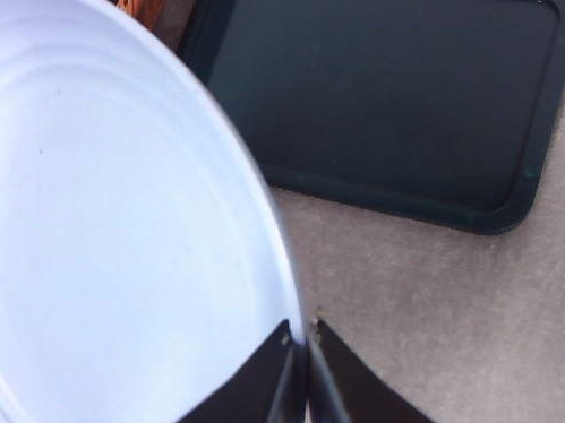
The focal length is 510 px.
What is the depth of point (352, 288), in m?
0.314
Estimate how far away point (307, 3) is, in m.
0.367
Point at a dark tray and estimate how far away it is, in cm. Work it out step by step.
Location: (397, 94)
Edge pixels: (185, 33), (555, 117)
Apparent span = √((555 − 185)² + (117 − 33)²) = 379 px
Actual span ≈ 26.8 cm
Distance from the camera = focal length × actual span ÷ apparent span = 510 × 26.8 ÷ 379 = 36.1 cm
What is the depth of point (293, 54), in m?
0.361
